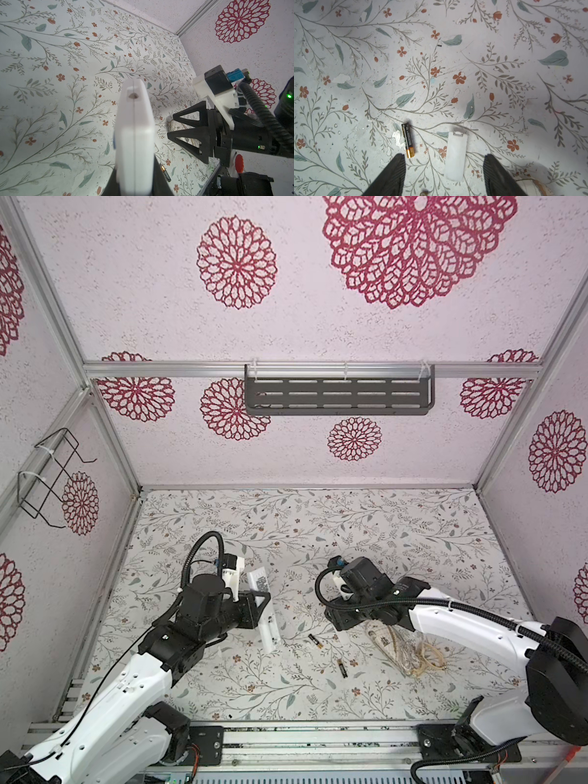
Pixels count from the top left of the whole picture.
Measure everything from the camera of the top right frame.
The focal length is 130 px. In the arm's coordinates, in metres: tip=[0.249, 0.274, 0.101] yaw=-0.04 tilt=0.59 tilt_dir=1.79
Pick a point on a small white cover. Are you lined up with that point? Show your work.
Small white cover: at (455, 155)
Going straight down, the gripper lands at: (453, 134)
Error right in the picture ≈ 0.002 m
Error up in the picture ≈ -0.025 m
Picture right, in the arm's axes = (cos(yaw), sin(yaw)) = (cos(-0.04), sin(-0.04)) = (0.999, -0.040)
Picture up, in the arm's axes = (-sin(yaw), cos(yaw)) = (0.040, 0.999)
Move = error right * picture right + error up * picture up = 0.002 * (0.999, -0.040) + (-0.025) * (0.040, 0.999) = (0.001, -0.025) m
Goal = tip + move = (0.249, 0.274) + (0.001, -0.025) = (0.250, 0.249) m
Distance to move = sqrt(0.001^2 + (-0.025)^2) = 0.025 m
Lined up (within 0.02 m)? 0.025 >= 0.02, so no
